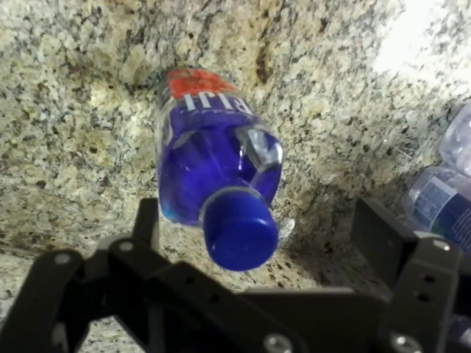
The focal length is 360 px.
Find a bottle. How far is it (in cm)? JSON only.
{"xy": [218, 147], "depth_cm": 17.3}
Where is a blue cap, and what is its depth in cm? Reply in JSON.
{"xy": [240, 227], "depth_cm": 14.1}
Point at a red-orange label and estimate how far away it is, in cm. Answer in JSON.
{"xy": [192, 81], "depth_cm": 23.8}
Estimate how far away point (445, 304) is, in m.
0.08
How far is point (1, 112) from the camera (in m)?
0.29
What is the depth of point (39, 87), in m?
0.28
